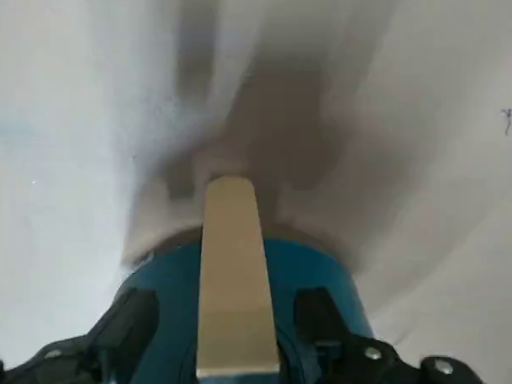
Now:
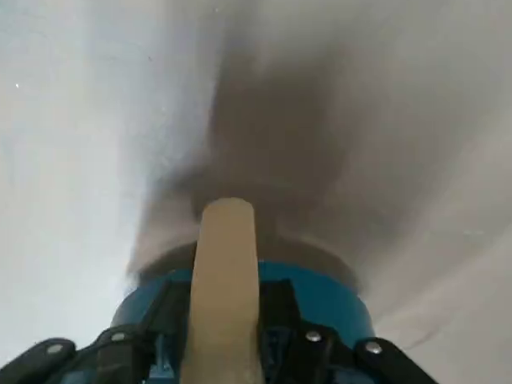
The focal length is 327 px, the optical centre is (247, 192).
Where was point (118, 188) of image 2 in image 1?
[119, 245]
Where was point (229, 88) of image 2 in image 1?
[198, 173]
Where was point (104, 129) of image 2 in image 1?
[103, 206]
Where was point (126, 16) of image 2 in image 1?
[113, 133]
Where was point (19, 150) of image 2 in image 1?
[37, 225]
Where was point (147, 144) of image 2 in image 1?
[138, 214]
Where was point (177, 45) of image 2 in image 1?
[154, 149]
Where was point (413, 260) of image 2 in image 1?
[372, 282]
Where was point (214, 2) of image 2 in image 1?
[179, 120]
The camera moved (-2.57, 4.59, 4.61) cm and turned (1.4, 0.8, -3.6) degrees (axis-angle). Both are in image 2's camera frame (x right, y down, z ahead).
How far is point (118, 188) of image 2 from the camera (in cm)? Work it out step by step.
In image 1: (119, 245)
Lens distortion: small
Corrected for the turn = (119, 245) rotated by (-1.4, -0.8, 3.6) degrees = (110, 245)
Shift in y = 245 - 188 = 57 px
Pixels from centre = 245 - 192 = 53 px
Depth = (focal length * move down - pixels from centre * move ahead) / shift = (327 * 4.59 - 53 * 4.61) / 57 = (1500.93 - 244.33) / 57 = 1256.6 / 57 = 22.0 cm
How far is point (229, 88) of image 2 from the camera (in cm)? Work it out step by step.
In image 1: (198, 173)
Lens distortion: small
Corrected for the turn = (198, 173) rotated by (-1.4, -0.8, 3.6) degrees = (194, 178)
Shift in y = 178 - 88 = 90 px
Pixels from centre = 178 - 192 = -14 px
Depth = (focal length * move down - pixels from centre * move ahead) / shift = (327 * 4.59 - (-14) * 4.61) / 90 = (1500.93 - (-64.54)) / 90 = 1565.47 / 90 = 17.4 cm
